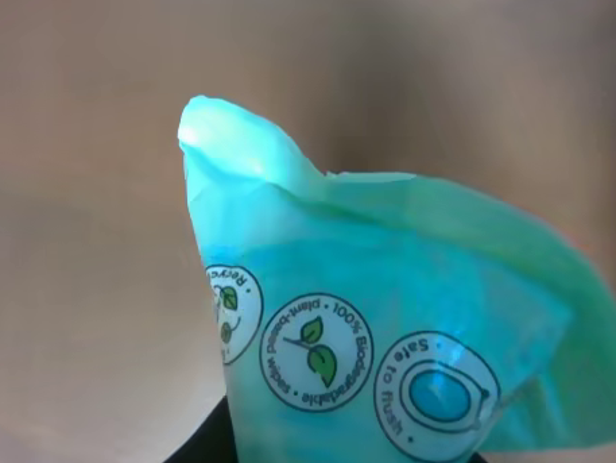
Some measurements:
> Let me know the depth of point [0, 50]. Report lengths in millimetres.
That's 407 mm.
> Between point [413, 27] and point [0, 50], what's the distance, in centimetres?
37.4 cm
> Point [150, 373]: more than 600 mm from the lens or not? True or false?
false
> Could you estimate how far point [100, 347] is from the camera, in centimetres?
The camera is 34.5 cm from point [100, 347].
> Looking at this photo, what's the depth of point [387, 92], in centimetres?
Point [387, 92] sits about 38.1 cm away.
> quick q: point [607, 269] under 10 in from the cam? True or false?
false
